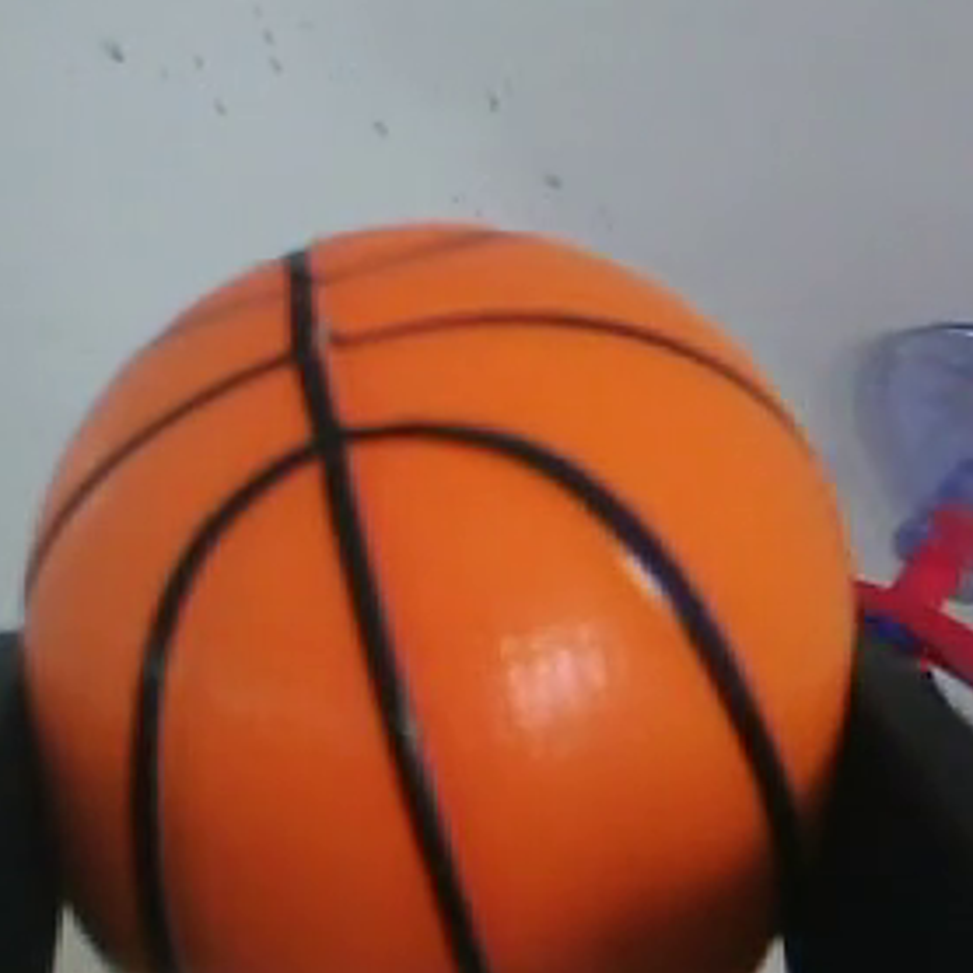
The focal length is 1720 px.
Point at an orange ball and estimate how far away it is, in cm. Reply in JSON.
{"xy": [439, 617], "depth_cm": 9.2}
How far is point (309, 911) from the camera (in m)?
0.082
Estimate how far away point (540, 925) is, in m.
0.081
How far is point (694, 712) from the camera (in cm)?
9.5
